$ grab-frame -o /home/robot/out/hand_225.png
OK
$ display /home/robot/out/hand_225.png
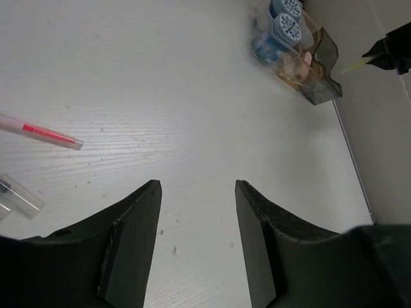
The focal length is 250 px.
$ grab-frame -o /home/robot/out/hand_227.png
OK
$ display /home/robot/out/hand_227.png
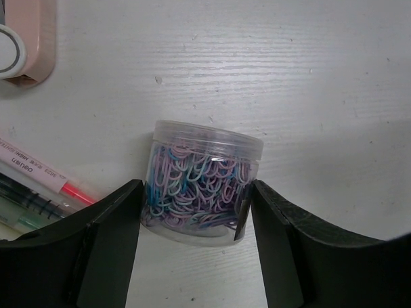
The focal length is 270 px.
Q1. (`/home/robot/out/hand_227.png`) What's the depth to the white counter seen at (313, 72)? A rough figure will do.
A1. 186 millimeters

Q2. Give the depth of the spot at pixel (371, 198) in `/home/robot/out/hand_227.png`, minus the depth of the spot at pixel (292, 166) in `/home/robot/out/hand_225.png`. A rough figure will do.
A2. -283 millimeters

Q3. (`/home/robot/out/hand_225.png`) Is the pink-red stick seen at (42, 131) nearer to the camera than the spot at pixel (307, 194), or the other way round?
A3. the pink-red stick seen at (42, 131)

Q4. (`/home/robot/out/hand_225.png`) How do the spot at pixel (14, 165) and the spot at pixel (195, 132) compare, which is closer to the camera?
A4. the spot at pixel (14, 165)

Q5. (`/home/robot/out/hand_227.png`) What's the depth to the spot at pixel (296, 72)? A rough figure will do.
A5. 183 millimeters

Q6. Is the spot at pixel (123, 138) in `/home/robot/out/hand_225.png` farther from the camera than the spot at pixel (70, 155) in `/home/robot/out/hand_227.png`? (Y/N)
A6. Y

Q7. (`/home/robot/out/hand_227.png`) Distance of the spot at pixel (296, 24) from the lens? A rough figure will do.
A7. 181 millimeters

